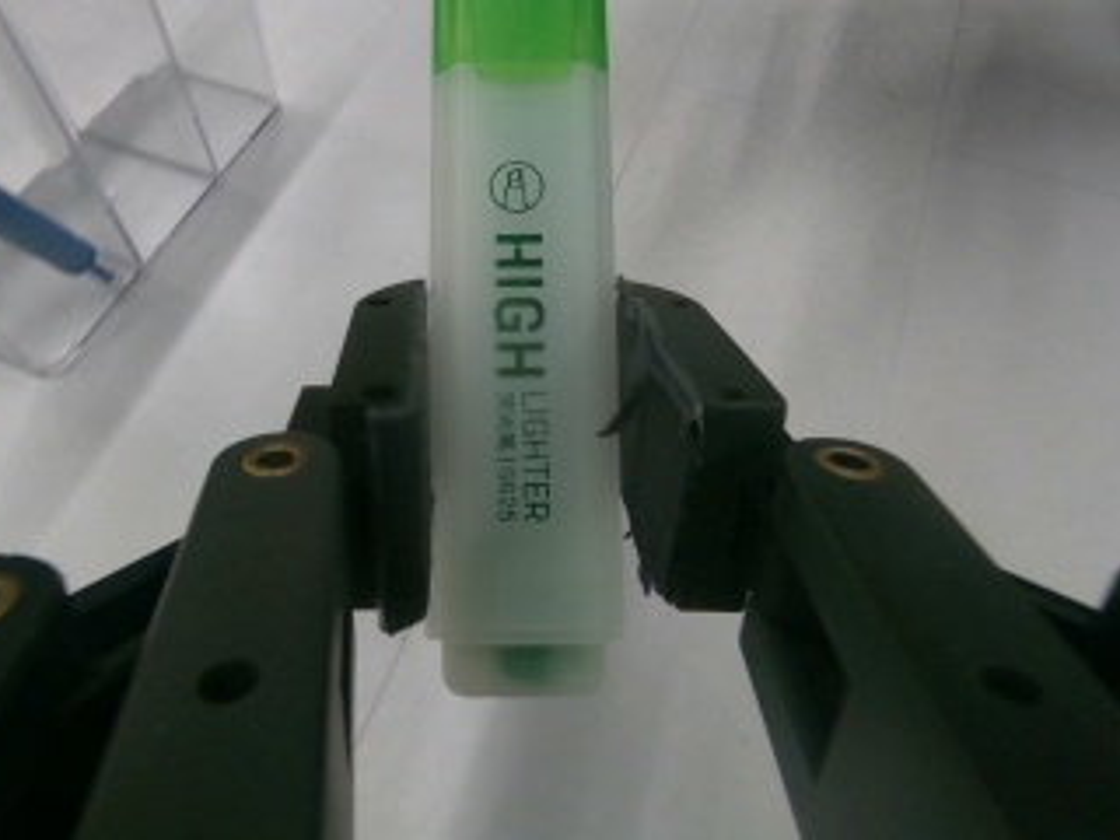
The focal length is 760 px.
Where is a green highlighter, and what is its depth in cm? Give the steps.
Pixel: (523, 621)
Edge pixels: (432, 348), (614, 348)
Apparent span = 614 - 432 = 182 px
True span ≈ 2.2 cm
Depth = focal length · true span / apparent span = 760 · 2.2 / 182 = 9.2 cm
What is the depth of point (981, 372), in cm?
20.7
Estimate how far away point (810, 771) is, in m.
0.071
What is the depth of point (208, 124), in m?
0.232
